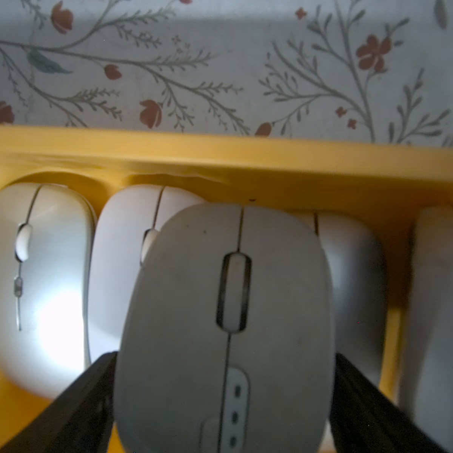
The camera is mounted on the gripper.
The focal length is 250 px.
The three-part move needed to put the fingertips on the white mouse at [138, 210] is 36 millimeters to the left, 45 millimeters up and 34 millimeters forward.
